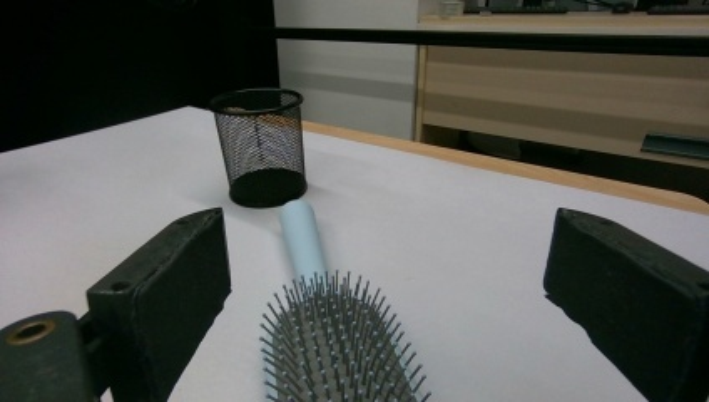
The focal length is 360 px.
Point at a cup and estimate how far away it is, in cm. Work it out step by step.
Position in the image: (256, 113)
Edges: (224, 150), (302, 145)
Size in pixels = sqrt((302 - 224)^2 + (150 - 145)^2) = 78 px
Actual size: about 7.4 cm
Depth = focal length * actual size / size in pixels = 360 * 7.4 / 78 = 34.2 cm
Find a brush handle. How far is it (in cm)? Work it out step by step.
Position in the image: (298, 223)
Edges: (286, 242), (317, 236)
Size in pixels = sqrt((317 - 286)^2 + (242 - 236)^2) = 32 px
Actual size: about 2.4 cm
Depth = focal length * actual size / size in pixels = 360 * 2.4 / 32 = 27.0 cm
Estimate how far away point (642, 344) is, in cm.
6.9
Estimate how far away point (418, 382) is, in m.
0.184
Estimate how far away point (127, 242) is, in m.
0.312
